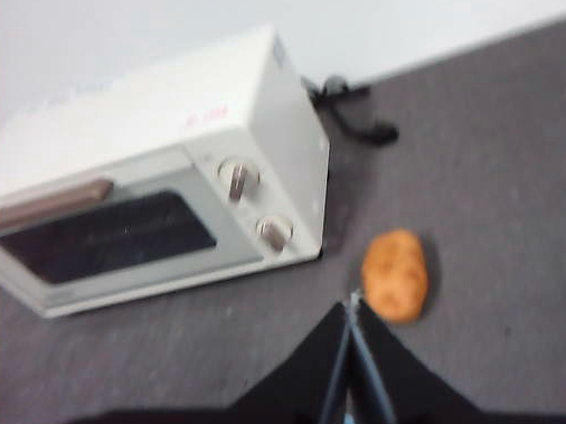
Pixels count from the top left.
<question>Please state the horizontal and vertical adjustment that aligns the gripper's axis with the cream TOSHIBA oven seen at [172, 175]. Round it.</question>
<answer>left 16 centimeters / down 6 centimeters</answer>
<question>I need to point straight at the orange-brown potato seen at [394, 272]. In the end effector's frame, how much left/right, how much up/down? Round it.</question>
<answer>right 4 centimeters / down 14 centimeters</answer>
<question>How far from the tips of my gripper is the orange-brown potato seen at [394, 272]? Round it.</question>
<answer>around 32 centimeters</answer>
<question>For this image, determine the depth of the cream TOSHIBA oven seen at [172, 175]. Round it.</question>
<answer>around 46 centimeters</answer>
